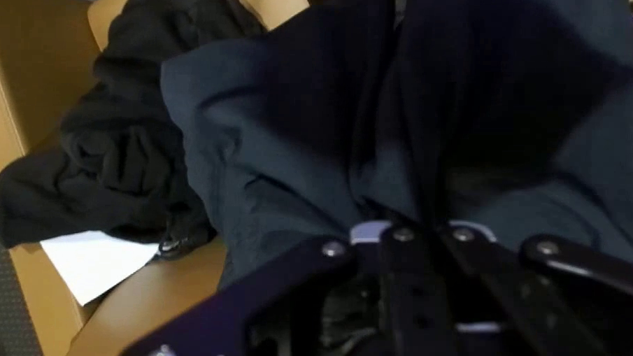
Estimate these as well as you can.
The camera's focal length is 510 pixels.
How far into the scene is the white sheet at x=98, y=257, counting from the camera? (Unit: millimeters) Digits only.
785
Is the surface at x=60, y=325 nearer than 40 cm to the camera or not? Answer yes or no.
no
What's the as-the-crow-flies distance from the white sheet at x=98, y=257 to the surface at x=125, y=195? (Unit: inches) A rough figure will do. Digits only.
6
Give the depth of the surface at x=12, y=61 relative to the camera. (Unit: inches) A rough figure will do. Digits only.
31
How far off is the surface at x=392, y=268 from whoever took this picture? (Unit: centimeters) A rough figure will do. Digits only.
11
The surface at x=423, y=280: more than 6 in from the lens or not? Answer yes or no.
no
